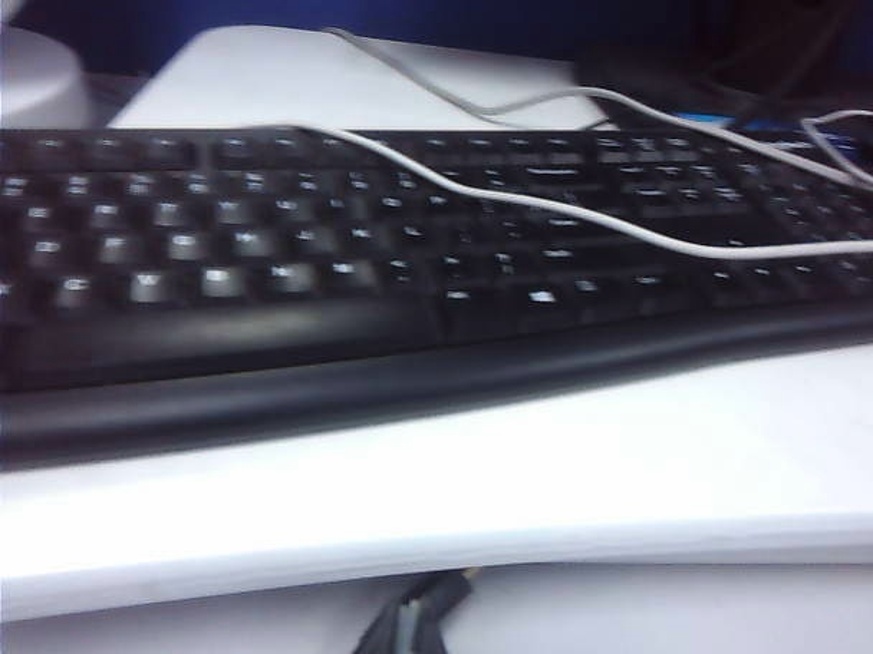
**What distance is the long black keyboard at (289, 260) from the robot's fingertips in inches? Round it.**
About 5 inches from the long black keyboard at (289, 260).

